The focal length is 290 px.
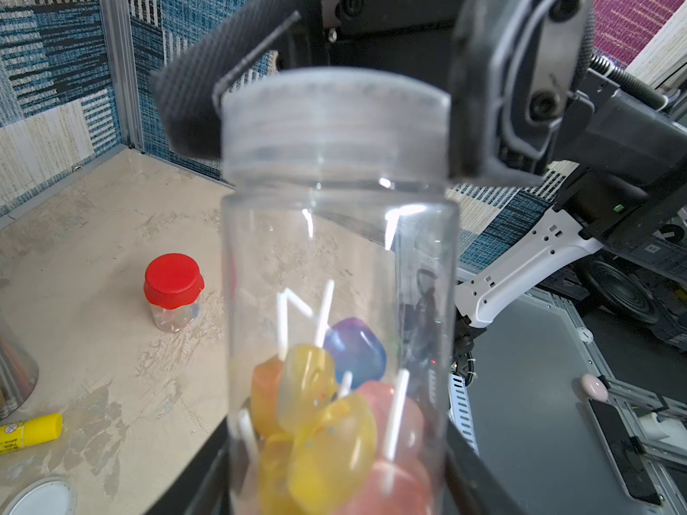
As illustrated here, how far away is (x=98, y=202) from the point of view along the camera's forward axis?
1.751ft

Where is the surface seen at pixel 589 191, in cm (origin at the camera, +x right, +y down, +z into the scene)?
(30.5, -7.7, 36.0)

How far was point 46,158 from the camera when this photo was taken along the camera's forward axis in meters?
0.513

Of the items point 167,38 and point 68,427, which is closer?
point 68,427

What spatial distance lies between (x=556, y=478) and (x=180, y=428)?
1.950 ft

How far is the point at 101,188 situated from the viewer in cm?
55.8

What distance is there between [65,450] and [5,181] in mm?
429

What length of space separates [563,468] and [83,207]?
0.955 m

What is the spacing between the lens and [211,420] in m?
0.381

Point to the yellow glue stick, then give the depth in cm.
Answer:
(1,439), 28.7 cm

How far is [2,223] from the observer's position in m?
0.450

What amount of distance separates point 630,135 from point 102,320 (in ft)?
2.084

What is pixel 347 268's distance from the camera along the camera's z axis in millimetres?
61

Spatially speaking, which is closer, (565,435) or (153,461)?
(153,461)

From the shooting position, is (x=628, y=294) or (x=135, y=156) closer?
(x=135, y=156)

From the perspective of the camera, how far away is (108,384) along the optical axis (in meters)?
0.367

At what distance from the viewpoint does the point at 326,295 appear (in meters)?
0.062

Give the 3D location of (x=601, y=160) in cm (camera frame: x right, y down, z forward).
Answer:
(22.7, -8.0, 25.4)
